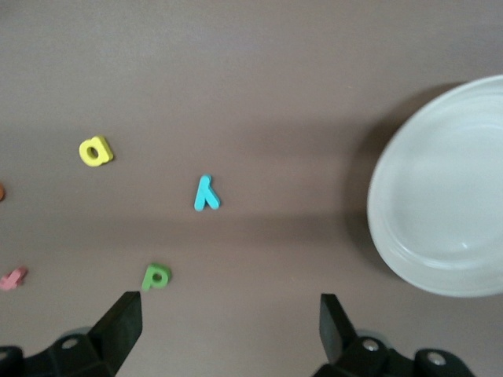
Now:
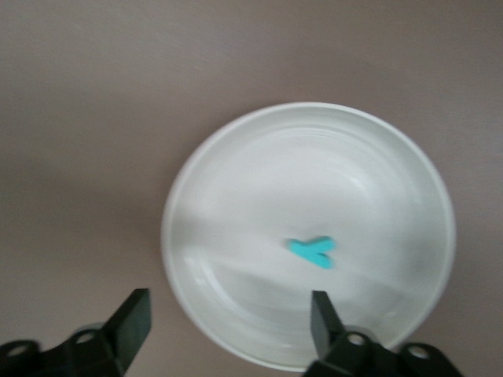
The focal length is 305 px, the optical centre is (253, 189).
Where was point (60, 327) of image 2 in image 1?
[287, 322]
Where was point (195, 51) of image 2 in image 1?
[346, 75]
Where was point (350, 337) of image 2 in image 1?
on the gripper
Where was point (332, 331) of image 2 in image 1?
on the gripper
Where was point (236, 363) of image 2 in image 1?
[435, 301]
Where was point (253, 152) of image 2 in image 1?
[419, 137]
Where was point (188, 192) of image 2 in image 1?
[378, 187]
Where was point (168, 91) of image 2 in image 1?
[331, 114]
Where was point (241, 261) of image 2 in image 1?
[425, 224]
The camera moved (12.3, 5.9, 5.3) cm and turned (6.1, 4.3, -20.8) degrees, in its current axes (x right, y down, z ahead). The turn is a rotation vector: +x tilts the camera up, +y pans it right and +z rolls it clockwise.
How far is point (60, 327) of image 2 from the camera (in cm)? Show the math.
Same point in image 1: (287, 322)
Lens distortion: small
With the camera's turn undone = (287, 322) rotated by (-6.1, -4.3, 20.8) degrees = (208, 362)
Parallax in x = 208 - 60 = 148 px
Pixels from centre = 208 - 253 = -45 px
Depth = (focal length · move right - pixels from centre · move ahead) / parallax = (305 · 12.3 - (-45) · 5.3) / 148 = (3751.5 - (-238.5)) / 148 = 3990 / 148 = 27.0 cm
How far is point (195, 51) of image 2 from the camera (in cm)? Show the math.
Same point in image 1: (346, 75)
Lens distortion: small
With the camera's turn undone = (346, 75) rotated by (-6.1, -4.3, 20.8) degrees = (347, 146)
Parallax in x = 347 - 195 = 152 px
Pixels from centre = 347 - 253 = 94 px
Depth = (focal length · move right - pixels from centre · move ahead) / parallax = (305 · 12.3 - 94 · 5.3) / 152 = (3751.5 - 498.2) / 152 = 3253.3 / 152 = 21.4 cm
